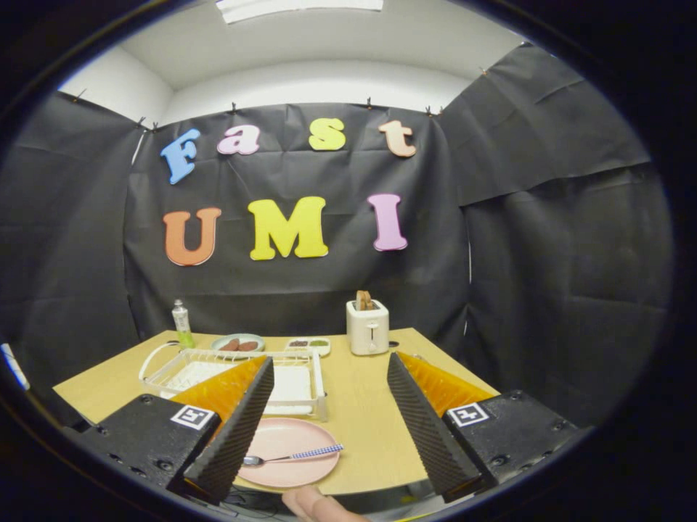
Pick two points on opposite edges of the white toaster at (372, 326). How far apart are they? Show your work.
Actual span ≈ 13.2 cm
Opposite edges: (347, 328), (389, 326)
Apparent span = √((389 - 347)² + (328 - 326)²) = 42 px
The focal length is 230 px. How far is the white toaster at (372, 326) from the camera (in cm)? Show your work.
Depth = focal length × actual span / apparent span = 230 × 13.2 / 42 = 72.3 cm
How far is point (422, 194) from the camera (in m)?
1.036
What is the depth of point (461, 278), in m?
1.031
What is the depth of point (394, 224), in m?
1.023
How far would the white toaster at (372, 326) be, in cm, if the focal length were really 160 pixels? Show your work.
Depth = focal length × actual span / apparent span = 160 × 13.2 / 42 = 50.3 cm
